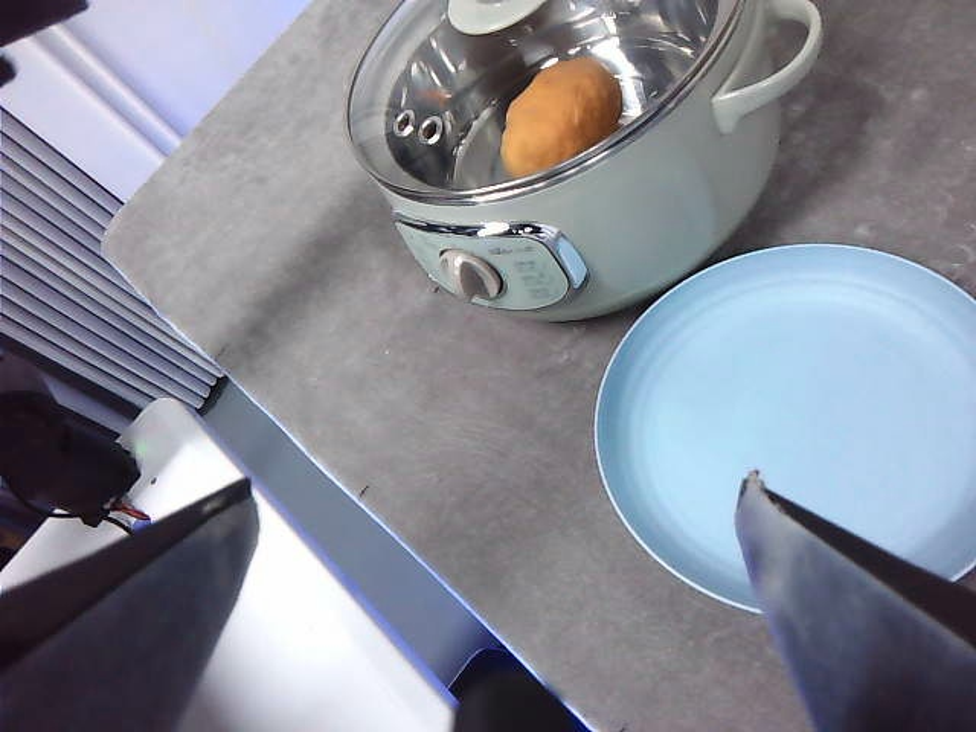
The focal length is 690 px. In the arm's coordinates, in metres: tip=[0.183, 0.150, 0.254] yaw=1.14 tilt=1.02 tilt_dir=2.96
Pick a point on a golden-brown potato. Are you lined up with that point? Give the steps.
Golden-brown potato: at (561, 115)
Where the gripper would land if it went straight down: (688, 698)
Gap right in the picture ≈ -0.013 m
Gap up in the picture ≈ 0.294 m
Picture right, in the arm's axes = (cos(yaw), sin(yaw)) = (cos(1.14), sin(1.14)) = (0.418, 0.909)
Picture up, in the arm's axes = (-sin(yaw), cos(yaw)) = (-0.909, 0.418)
Move = gap right × picture right + gap up × picture up = -0.013 × (0.418, 0.909) + 0.294 × (-0.909, 0.418) = (-0.273, 0.111) m
New position = tip + move = (0.183, 0.150) + (-0.273, 0.111) = (-0.090, 0.261) m
Distance to move = √((-0.273)² + 0.111²) = 0.295 m
Lined up (within 0.02 m)? 0.295 ≥ 0.02, so no
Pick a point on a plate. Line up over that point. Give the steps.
Plate: at (793, 414)
Where the gripper would land if it went straight down: (688, 698)
Gap right in the picture ≈ 0.076 m
Gap up in the picture ≈ 0.131 m
Picture right, in the arm's axes = (cos(yaw), sin(yaw)) = (cos(1.14), sin(1.14)) = (0.418, 0.909)
Picture up, in the arm's axes = (-sin(yaw), cos(yaw)) = (-0.909, 0.418)
Move = gap right × picture right + gap up × picture up = 0.076 × (0.418, 0.909) + 0.131 × (-0.909, 0.418) = (-0.087, 0.124) m
New position = tip + move = (0.183, 0.150) + (-0.087, 0.124) = (0.096, 0.274) m
Distance to move = √((-0.087)² + 0.124²) = 0.151 m
Lined up before moving (within 0.02 m)? 0.151 ≥ 0.02, so no
